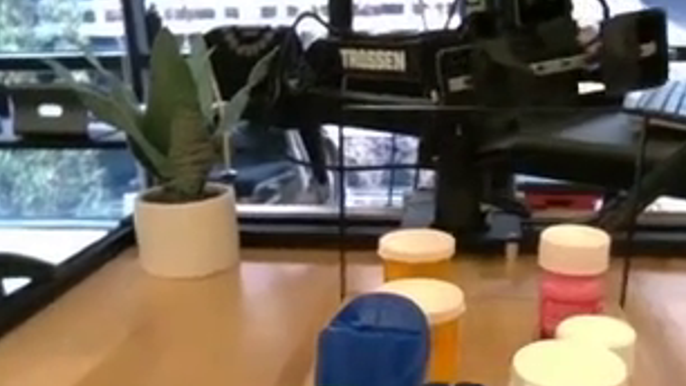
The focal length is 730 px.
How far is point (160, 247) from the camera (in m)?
0.696
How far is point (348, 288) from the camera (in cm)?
65.3
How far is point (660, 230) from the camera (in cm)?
79.0
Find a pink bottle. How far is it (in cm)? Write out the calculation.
Location: (572, 254)
Endpoints: (541, 281), (604, 281)
Apparent span = 604 - 541 = 63 px
Real span ≈ 3.6 cm
Distance from the camera = focal length × real span / apparent span = 730 × 3.6 / 63 = 41.7 cm
